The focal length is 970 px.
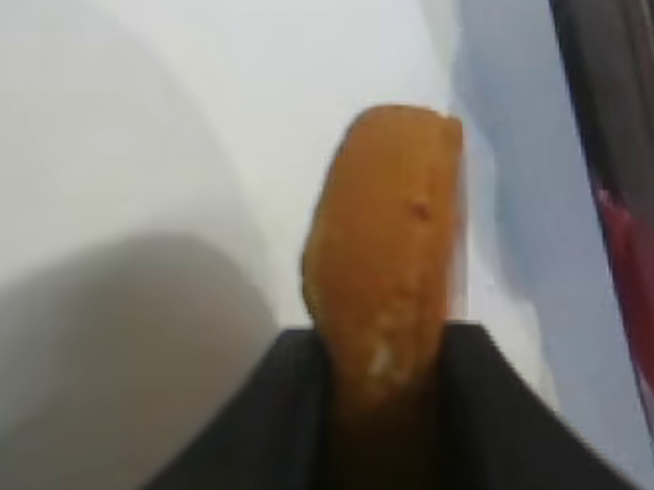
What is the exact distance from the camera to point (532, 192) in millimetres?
290

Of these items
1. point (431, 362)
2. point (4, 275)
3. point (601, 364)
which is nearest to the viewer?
point (431, 362)

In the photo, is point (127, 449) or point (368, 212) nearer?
point (368, 212)

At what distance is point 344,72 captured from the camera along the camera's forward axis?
0.232 m

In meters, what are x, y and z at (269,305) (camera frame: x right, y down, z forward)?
(-0.012, 0.013, 0.206)

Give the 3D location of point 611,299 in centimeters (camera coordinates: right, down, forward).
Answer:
(8.6, 1.6, 29.0)

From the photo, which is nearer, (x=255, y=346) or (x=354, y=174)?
(x=354, y=174)

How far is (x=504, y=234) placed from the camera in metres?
0.290

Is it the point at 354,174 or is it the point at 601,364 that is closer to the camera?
the point at 354,174

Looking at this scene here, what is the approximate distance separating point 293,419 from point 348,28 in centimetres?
15.7

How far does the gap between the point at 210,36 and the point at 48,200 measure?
5.3cm

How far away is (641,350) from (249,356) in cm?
16.8

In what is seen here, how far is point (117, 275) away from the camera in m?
0.175

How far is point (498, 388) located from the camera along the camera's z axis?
0.323 ft

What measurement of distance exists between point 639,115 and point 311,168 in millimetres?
111

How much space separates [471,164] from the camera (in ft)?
0.908

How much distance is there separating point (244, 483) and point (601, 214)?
0.762ft

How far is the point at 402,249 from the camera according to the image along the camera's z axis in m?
0.110

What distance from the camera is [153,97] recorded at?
0.604 feet

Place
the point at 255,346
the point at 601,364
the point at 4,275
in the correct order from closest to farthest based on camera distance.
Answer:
the point at 4,275 < the point at 255,346 < the point at 601,364

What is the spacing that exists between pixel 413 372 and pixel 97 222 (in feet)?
0.278

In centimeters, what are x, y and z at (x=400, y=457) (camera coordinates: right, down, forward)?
(0.8, 2.3, 10.5)

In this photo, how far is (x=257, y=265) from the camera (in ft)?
0.668
